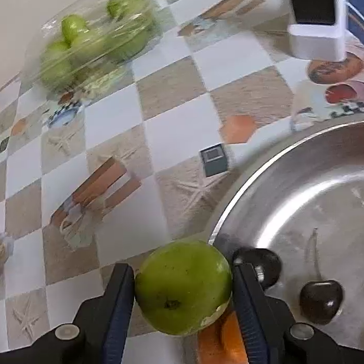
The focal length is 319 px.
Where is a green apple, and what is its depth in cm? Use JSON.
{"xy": [184, 286], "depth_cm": 10.9}
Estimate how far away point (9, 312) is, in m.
0.28
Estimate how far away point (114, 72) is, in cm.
35.0
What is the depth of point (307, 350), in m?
0.07
